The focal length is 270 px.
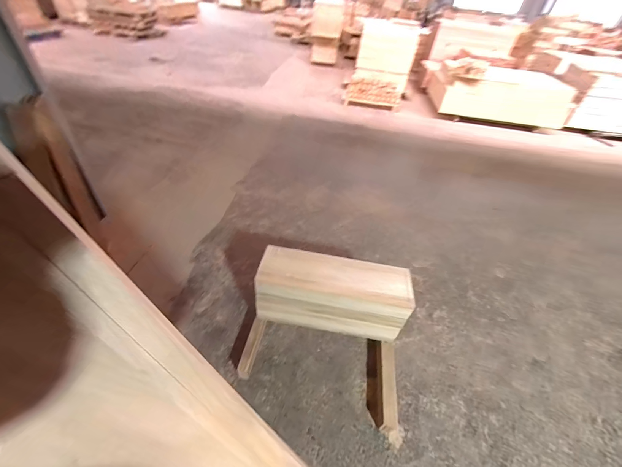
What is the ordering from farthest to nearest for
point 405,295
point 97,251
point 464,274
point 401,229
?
point 401,229, point 464,274, point 405,295, point 97,251

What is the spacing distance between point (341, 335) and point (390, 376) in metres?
0.360

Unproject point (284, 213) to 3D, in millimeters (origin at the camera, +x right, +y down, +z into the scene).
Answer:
(-233, -176, 2378)

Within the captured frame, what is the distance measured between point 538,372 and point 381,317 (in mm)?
938

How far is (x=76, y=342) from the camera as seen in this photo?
0.253 metres

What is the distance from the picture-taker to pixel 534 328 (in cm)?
164.2

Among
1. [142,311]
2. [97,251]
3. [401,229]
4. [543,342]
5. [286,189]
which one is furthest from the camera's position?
[286,189]

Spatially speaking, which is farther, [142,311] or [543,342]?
[543,342]

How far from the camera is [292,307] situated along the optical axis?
4.403ft

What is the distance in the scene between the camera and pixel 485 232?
227.4 centimetres

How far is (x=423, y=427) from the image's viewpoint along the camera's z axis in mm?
1223

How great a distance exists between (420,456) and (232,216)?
1.879 meters

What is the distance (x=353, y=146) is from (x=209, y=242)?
165.8cm

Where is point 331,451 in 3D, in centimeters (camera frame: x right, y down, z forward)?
(8.7, 91.2, 114.7)

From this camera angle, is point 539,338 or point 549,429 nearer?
point 549,429

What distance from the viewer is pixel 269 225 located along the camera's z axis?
2.240 m

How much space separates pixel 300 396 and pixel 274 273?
0.584 meters

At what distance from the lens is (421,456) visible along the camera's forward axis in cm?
114.3

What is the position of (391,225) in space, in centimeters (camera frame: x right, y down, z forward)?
(69.7, -6.8, 237.6)

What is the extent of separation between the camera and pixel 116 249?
6.408 feet

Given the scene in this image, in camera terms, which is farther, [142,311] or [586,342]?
[586,342]

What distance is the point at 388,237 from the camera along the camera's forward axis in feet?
7.296

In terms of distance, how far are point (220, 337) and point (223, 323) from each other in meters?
0.081
